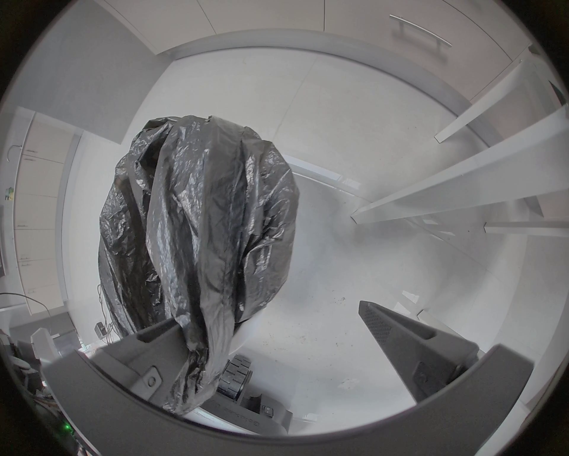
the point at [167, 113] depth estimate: 40.5 cm
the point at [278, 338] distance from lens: 34.5 cm
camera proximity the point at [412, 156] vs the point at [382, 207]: the point at [382, 207]
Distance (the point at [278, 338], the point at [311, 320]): 10.2 cm
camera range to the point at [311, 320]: 33.6 cm
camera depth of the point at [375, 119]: 31.0 cm
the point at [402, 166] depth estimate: 30.3 cm
